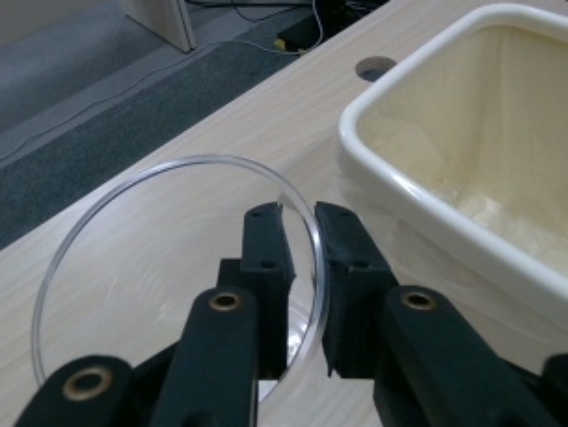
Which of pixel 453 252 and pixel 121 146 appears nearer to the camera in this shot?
pixel 453 252

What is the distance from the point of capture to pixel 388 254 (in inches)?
7.77

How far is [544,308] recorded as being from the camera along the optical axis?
0.149 meters

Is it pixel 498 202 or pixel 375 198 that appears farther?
pixel 498 202

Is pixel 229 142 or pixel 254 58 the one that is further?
pixel 254 58

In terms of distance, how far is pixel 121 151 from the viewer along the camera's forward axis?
1368 millimetres

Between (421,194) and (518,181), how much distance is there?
185 millimetres

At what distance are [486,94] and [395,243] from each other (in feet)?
0.512

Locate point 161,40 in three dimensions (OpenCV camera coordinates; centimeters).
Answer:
(-55.7, -78.4, 178.4)

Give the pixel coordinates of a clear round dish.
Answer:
(153, 258)

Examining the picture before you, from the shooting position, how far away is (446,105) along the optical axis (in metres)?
0.267

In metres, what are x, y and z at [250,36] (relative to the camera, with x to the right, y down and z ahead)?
(-0.147, -0.765, 1.727)

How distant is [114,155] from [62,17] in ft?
1.586

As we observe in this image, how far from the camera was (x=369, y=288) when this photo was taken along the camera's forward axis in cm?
7.9

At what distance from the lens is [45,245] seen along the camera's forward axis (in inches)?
13.86

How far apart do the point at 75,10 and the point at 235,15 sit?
0.745 meters

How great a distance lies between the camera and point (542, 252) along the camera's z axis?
0.997 feet

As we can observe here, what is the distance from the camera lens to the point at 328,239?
0.091 meters
